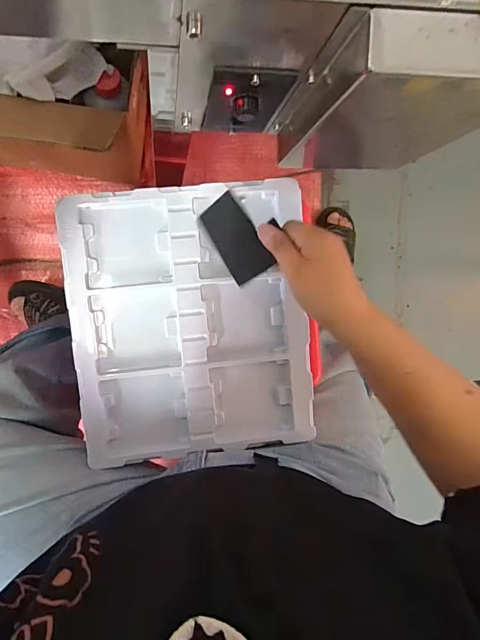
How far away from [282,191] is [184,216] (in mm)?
118

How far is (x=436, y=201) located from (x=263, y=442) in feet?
3.168

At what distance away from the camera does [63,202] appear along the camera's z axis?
0.396 meters

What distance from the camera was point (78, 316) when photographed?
1.358ft

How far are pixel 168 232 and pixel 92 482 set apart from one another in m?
0.301

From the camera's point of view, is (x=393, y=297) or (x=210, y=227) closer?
(x=210, y=227)

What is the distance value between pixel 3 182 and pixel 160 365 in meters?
0.667

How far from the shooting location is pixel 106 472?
0.432 m

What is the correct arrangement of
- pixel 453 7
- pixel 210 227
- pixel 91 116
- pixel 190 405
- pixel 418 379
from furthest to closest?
1. pixel 91 116
2. pixel 190 405
3. pixel 210 227
4. pixel 418 379
5. pixel 453 7

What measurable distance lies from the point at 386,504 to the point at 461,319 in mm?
906

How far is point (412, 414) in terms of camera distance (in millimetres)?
332

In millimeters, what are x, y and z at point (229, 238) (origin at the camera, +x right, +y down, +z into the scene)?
(-16, -86, 396)

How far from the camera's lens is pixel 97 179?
0.841 metres

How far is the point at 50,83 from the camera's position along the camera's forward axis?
56.8 centimetres

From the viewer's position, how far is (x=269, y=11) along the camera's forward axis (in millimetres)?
345

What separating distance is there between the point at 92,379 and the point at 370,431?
0.377m

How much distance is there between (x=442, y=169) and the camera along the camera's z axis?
3.629 feet

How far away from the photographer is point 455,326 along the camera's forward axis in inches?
46.23

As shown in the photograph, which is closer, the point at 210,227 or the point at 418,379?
the point at 418,379

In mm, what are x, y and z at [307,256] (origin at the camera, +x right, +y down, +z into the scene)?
(55, -57, 344)

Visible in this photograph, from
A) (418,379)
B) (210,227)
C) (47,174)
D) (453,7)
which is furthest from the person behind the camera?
(47,174)

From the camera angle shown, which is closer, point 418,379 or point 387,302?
point 418,379

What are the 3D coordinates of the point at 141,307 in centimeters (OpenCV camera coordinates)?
(-12.3, -1.6, 44.0)
